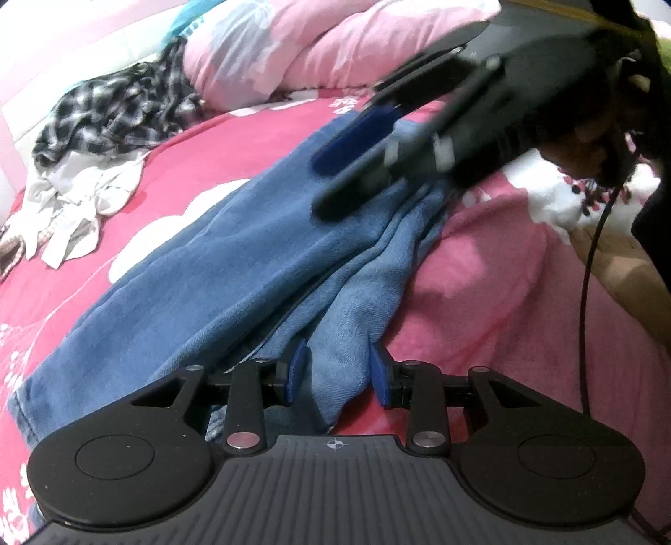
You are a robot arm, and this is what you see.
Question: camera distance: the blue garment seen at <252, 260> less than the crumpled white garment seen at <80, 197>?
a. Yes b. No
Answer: a

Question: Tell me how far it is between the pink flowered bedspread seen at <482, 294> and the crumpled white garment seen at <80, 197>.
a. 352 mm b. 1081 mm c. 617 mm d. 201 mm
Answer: c

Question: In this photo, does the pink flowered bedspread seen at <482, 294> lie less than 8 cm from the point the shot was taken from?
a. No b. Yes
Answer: a

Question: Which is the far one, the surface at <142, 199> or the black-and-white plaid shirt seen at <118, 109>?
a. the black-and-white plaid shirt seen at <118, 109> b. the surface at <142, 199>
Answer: a

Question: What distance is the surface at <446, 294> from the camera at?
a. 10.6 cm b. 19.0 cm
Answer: b

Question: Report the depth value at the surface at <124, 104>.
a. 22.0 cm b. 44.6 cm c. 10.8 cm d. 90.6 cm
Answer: b

